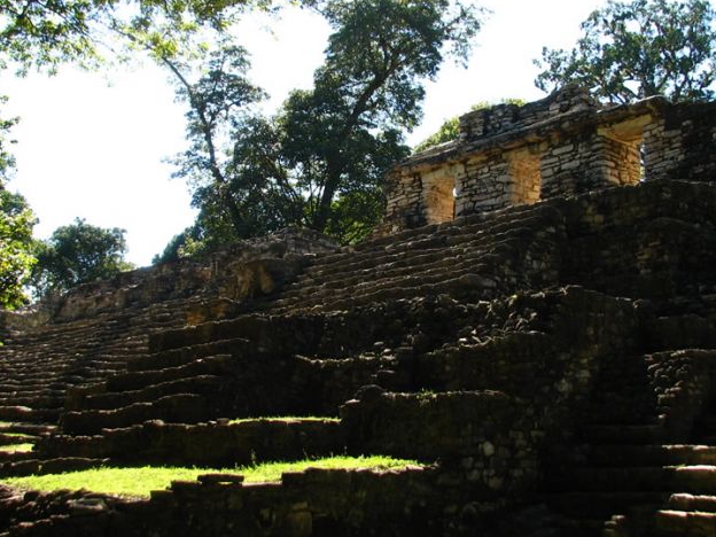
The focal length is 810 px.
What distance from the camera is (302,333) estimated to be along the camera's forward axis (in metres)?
10.2

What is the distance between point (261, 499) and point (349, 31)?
22.9 m

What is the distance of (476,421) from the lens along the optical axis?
23.9 feet

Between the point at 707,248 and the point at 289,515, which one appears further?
the point at 707,248

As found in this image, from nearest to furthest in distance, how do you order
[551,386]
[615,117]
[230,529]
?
[230,529] → [551,386] → [615,117]

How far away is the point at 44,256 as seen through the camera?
132 feet

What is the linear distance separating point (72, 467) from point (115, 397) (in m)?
1.55

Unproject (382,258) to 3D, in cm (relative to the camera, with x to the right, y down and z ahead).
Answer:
(39, -16, 1308)

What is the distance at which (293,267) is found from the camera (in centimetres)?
1484

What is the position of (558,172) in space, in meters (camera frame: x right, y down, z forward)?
(3.60, -1.72, 14.71)

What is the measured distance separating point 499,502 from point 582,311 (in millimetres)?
2237

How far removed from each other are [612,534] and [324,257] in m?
9.26

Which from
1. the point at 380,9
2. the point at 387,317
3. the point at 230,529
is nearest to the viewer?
the point at 230,529

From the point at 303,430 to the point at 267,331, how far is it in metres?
2.34

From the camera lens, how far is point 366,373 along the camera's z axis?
891 centimetres

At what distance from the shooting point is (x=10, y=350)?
69.6 feet

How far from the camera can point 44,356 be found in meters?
19.3

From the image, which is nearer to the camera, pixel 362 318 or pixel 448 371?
pixel 448 371

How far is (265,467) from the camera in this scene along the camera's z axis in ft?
24.5

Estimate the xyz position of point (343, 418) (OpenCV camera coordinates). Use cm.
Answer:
(-14, 149, 809)

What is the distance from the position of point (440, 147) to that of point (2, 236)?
29.6 ft

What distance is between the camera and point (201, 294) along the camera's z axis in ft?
64.9
